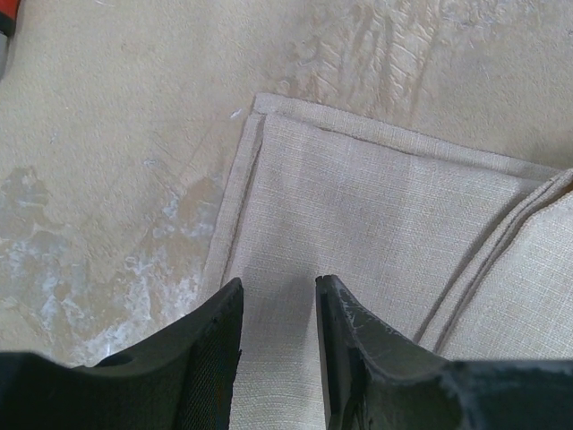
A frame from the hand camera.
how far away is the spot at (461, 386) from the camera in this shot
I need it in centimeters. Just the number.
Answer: 3.4
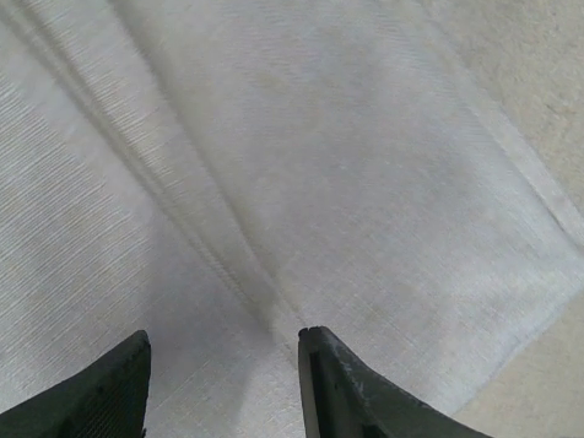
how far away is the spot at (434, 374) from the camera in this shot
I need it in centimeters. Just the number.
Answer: 19.8
